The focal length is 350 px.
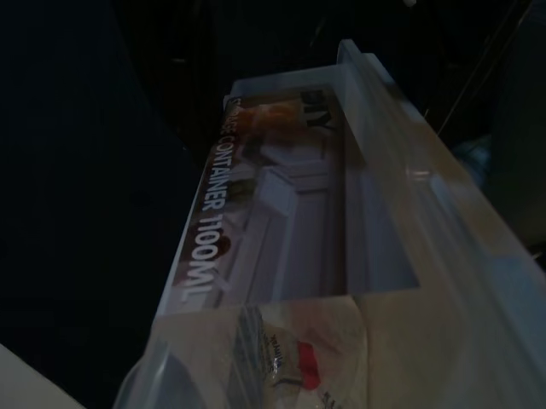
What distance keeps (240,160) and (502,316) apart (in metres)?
0.065

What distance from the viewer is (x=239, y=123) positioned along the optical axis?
97 millimetres

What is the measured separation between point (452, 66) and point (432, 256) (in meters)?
0.044

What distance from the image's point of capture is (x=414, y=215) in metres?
0.088

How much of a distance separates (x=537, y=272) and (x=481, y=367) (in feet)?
0.079

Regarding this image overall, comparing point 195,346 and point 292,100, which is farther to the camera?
point 292,100

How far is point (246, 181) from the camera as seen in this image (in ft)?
0.265

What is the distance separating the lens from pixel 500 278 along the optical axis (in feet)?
0.227

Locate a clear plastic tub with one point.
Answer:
(341,256)

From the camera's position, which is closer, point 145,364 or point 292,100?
point 145,364

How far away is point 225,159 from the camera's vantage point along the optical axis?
86 mm

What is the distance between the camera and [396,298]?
89mm

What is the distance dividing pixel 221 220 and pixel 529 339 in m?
0.061

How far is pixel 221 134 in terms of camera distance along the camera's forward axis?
94 millimetres

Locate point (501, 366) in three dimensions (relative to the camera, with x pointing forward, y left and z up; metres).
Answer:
(0.069, -0.045, -0.033)

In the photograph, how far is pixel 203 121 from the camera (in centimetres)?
8.9

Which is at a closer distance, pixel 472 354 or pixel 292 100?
pixel 472 354

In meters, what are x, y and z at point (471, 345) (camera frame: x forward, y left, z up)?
(0.077, -0.044, -0.032)
